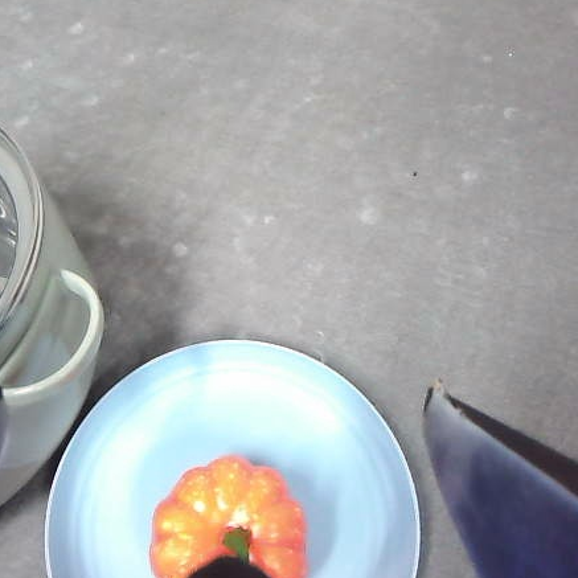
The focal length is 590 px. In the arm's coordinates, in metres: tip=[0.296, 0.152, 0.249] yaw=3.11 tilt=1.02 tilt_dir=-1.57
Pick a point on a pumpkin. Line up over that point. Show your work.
Pumpkin: pixel (226, 528)
Spot straight below the gripper: (230, 570)
Error right in the picture: about -0.002 m
Error up in the picture: about 0.020 m
Picture right, in the arm's axes = (cos(yaw), sin(yaw)) = (cos(3.11), sin(3.11)) = (-1.000, 0.032)
Picture up, in the arm's axes = (-sin(yaw), cos(yaw)) = (-0.032, -1.000)
Move = error right * picture right + error up * picture up = -0.002 * (-1.000, 0.032) + 0.020 * (-0.032, -1.000) = (0.001, -0.020) m
New position = tip + move = (0.296, 0.152) + (0.001, -0.020) = (0.297, 0.132) m
Length of the move = sqrt(0.001^2 + (-0.020)^2) = 0.02002 m
Lined up already (within 0.02 m)? 0.02002 >= 0.02, so no
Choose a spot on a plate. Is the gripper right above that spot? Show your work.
Plate: pixel (315, 423)
Spot straight below the gripper: (230, 570)
Error right in the picture: about 0.051 m
Error up in the picture: about 0.092 m
Picture right, in the arm's axes = (cos(yaw), sin(yaw)) = (cos(3.11), sin(3.11)) = (-1.000, 0.032)
Picture up, in the arm's axes = (-sin(yaw), cos(yaw)) = (-0.032, -1.000)
Move = error right * picture right + error up * picture up = 0.051 * (-1.000, 0.032) + 0.092 * (-0.032, -1.000) = (-0.054, -0.090) m
New position = tip + move = (0.296, 0.152) + (-0.054, -0.090) = (0.242, 0.062) m
Length of the move = sqrt((-0.054)^2 + (-0.090)^2) = 0.105 m
Lined up (within 0.02 m)? 0.105 >= 0.02, so no
